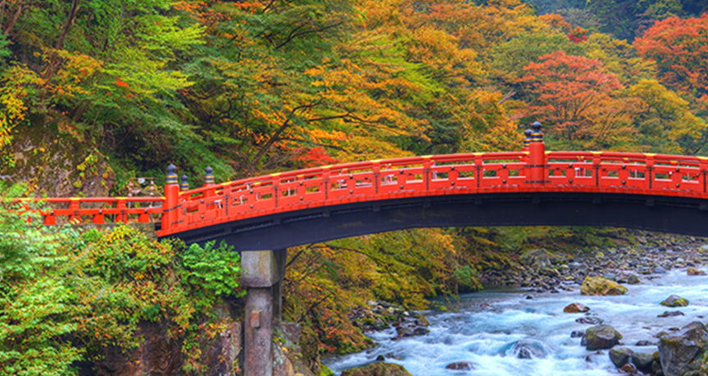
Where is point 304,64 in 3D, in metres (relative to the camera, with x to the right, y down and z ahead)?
(-1.56, -3.83, 20.16)

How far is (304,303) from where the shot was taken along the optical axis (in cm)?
2119

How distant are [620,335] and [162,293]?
1785 centimetres

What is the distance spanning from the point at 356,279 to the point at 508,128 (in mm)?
14728

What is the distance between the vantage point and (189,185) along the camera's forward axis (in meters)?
20.8

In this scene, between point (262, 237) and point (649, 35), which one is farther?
point (649, 35)

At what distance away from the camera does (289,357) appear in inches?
631

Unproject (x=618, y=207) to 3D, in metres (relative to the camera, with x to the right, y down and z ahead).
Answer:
(6.47, 0.47, 16.33)

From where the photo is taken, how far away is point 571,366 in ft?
75.6

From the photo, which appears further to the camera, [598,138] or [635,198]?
[598,138]

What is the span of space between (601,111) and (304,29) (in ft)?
94.9

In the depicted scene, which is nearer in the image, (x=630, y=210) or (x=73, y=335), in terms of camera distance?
(x=73, y=335)

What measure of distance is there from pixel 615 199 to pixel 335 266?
903cm

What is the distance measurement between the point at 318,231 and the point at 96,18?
9.65 m

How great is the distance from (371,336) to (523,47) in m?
30.4

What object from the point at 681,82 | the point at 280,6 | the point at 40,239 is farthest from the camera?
the point at 681,82

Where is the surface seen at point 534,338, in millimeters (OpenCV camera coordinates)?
(6817, 5702, 25263)

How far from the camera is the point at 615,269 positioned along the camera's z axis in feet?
127

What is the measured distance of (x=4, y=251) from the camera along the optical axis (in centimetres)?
1074

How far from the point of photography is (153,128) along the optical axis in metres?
19.8

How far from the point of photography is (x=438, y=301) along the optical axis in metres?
30.9

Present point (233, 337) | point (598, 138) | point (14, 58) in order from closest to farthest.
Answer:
1. point (233, 337)
2. point (14, 58)
3. point (598, 138)

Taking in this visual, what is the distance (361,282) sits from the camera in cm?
2567
